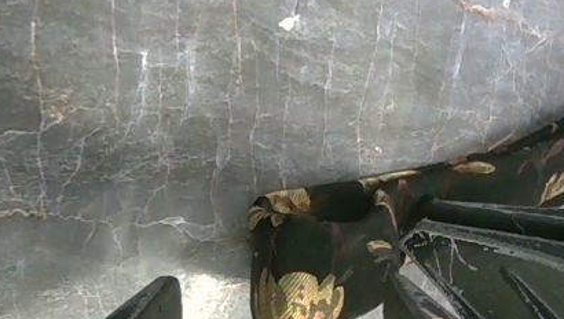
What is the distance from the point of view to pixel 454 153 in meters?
0.237

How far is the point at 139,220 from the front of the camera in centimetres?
15.9

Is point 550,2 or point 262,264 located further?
point 550,2

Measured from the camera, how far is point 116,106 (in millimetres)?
149

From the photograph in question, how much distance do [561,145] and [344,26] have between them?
0.130 m

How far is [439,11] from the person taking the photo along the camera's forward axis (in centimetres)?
21.2

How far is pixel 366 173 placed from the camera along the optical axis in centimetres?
20.9

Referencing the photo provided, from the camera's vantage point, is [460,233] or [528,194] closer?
[460,233]

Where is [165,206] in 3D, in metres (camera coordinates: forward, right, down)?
(0.163, -0.032, 0.013)

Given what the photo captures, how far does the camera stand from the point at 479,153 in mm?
244

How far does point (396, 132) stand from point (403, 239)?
38mm

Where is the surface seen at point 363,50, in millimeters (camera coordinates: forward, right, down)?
(195, 26, -35)

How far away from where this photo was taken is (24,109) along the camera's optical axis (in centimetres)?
13.6

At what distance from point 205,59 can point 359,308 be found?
8.1 centimetres

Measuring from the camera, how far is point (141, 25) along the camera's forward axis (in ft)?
0.488

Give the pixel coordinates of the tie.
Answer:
(319, 277)

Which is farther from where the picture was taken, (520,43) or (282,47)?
(520,43)

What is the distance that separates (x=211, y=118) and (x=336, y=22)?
0.051 metres
